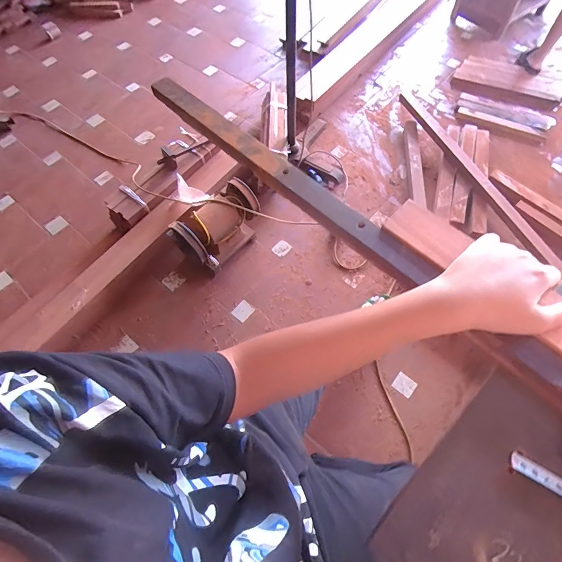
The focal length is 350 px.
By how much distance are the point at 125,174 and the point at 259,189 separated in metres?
0.703

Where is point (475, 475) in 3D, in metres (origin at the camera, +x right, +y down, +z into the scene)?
(0.171, 0.171, 0.306)

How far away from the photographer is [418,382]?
3.810 ft

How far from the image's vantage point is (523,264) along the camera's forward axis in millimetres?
329

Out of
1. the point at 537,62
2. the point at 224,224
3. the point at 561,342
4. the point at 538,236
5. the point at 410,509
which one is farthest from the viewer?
the point at 537,62

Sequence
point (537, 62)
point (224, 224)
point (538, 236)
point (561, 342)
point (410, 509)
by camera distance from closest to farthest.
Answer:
point (410, 509)
point (561, 342)
point (224, 224)
point (538, 236)
point (537, 62)

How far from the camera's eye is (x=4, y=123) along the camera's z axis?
204.8cm

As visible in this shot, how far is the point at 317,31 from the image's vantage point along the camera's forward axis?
6.878 feet

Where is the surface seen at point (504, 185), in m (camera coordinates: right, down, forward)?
(0.962, -0.412, 1.500)

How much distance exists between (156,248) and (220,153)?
506 mm

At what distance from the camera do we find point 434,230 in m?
0.394

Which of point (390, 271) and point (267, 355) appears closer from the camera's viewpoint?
point (267, 355)

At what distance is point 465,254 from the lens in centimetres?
35.3

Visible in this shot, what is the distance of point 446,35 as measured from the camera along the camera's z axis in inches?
88.48

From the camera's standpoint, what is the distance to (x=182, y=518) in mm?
300

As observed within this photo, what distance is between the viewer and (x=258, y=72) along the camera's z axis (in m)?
2.227

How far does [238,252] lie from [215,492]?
1131 millimetres

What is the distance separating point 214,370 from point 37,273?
156.6 cm

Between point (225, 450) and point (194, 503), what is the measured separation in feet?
0.219

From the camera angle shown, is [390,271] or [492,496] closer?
[492,496]

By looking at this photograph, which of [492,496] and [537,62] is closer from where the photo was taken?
[492,496]

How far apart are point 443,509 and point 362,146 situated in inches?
65.82

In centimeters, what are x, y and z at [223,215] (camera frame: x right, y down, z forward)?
(-21.1, -24.2, 128.3)
